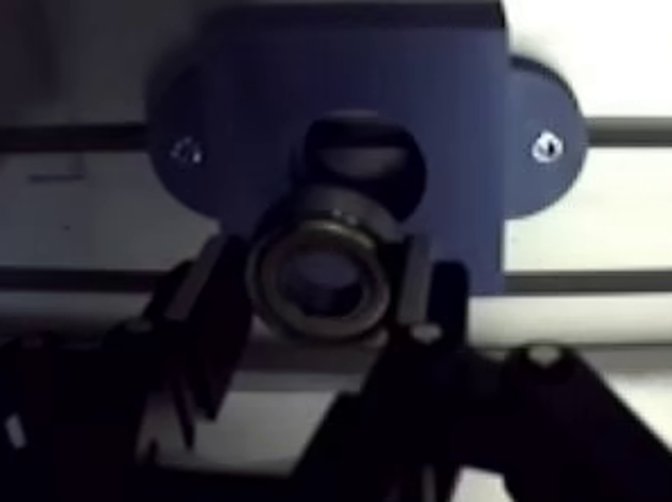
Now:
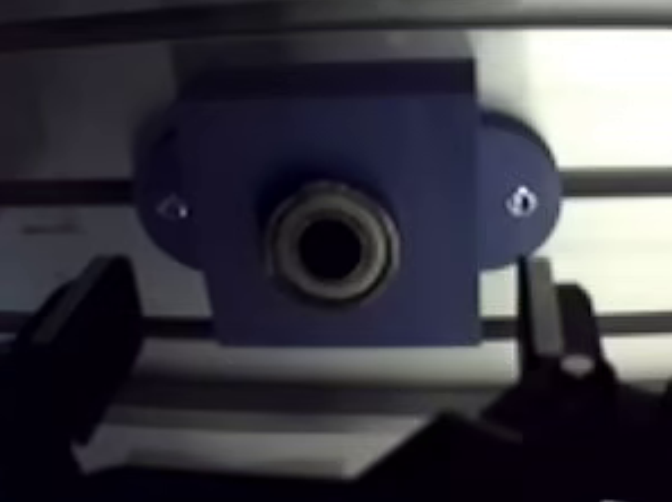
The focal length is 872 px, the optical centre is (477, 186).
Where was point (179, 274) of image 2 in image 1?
[193, 223]
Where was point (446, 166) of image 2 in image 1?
[473, 104]
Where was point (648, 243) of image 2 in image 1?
[668, 195]
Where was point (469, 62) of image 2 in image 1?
[497, 4]
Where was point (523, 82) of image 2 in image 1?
[550, 26]
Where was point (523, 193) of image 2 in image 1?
[549, 139]
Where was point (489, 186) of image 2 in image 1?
[515, 131]
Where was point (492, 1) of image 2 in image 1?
out of view
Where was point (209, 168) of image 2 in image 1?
[229, 105]
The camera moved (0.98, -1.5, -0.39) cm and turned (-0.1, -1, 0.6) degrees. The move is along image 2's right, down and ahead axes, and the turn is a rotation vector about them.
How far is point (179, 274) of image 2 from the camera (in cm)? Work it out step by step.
Same point in image 1: (193, 223)
Lens distortion: too large to triangulate
Depth by eye ~ 25.2 cm
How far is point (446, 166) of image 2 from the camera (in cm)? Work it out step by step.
Same point in image 1: (473, 104)
Lens distortion: small
Without the rotation = (473, 104) rotated by (0.1, 1, -0.6) degrees = (487, 102)
Parallax in y = 102 - 166 = -64 px
Pixels from centre = 102 - 186 = -84 px
Depth = (focal length * move down - pixels from centre * move ahead) / parallax = (872 * (-1.5) - (-84) * (-0.39)) / (-64) = (-1308 - 32.76) / (-64) = -1340.76 / (-64) = 20.9 cm
